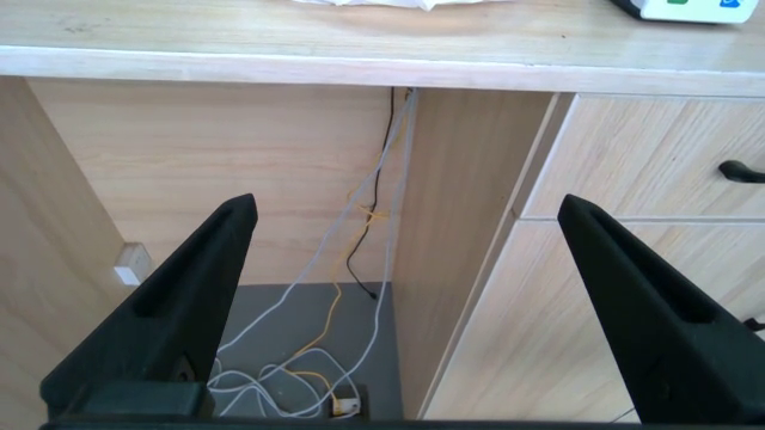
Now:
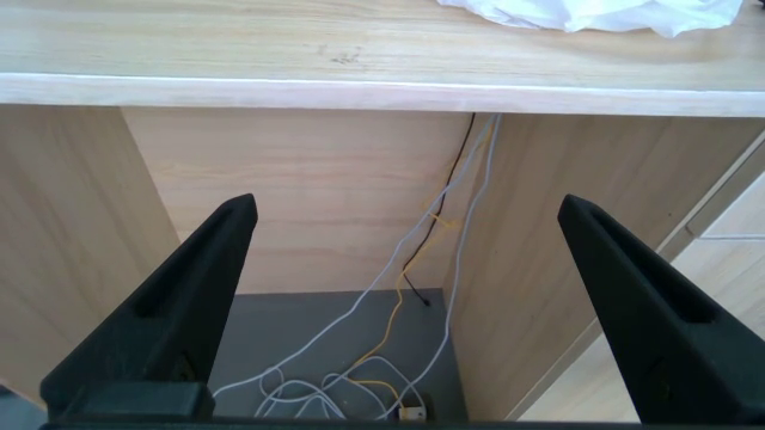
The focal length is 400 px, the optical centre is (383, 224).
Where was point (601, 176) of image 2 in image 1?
[471, 159]
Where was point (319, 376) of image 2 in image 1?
[257, 367]
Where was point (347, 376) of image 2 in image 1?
[284, 367]
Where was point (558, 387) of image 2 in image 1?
[451, 376]
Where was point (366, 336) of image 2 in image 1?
[308, 328]
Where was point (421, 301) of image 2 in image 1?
[367, 294]
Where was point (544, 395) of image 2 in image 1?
[441, 385]
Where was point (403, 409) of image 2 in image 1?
[336, 400]
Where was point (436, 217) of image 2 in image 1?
[373, 209]
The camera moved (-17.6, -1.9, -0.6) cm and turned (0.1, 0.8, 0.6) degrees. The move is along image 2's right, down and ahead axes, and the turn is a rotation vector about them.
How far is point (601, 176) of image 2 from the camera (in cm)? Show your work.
Match in image 1: (471, 159)
Lens distortion: small
Without the rotation = (471, 159) rotated by (-0.1, -0.8, -0.6) degrees = (464, 159)
Disparity in x = 464 - 601 = -137 px
Pixels from centre = 464 - 383 = 81 px
Depth = (focal length · move right - pixels from centre · move ahead) / disparity = (400 · (-17.6) - 81 · (-0.6)) / (-137) = (-7040 - (-48.6)) / (-137) = -6991.4 / (-137) = 51.0 cm
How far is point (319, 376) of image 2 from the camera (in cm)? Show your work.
Match in image 1: (257, 367)
Lens distortion: small
Without the rotation = (257, 367) rotated by (-0.1, -0.8, -0.6) degrees = (252, 370)
Disparity in x = 252 - 319 = -67 px
Pixels from centre = 252 - 383 = -131 px
Depth = (focal length · move right - pixels from centre · move ahead) / disparity = (400 · (-17.6) - (-131) · (-0.6)) / (-67) = (-7040 - 78.6) / (-67) = -7118.6 / (-67) = 106.2 cm
